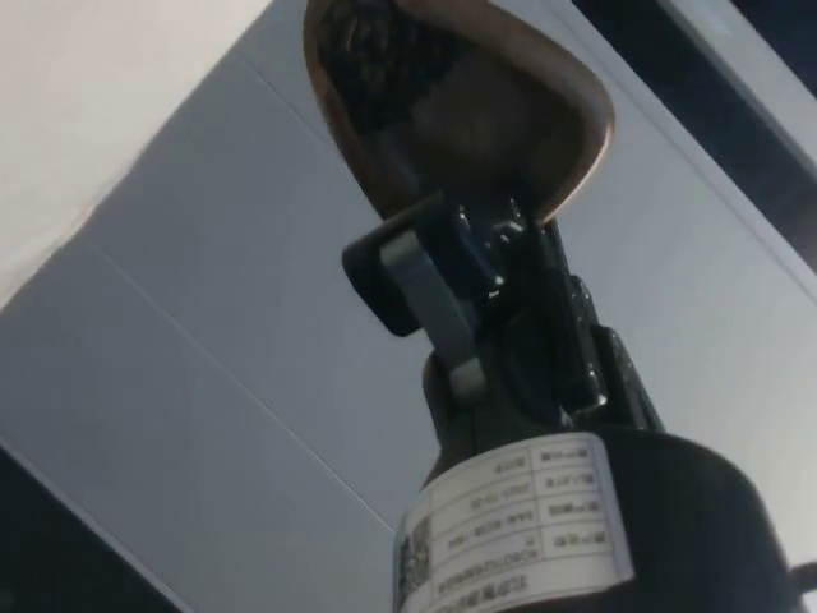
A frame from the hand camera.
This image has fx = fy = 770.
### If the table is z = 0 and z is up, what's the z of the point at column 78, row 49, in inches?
roughly 0.0 inches

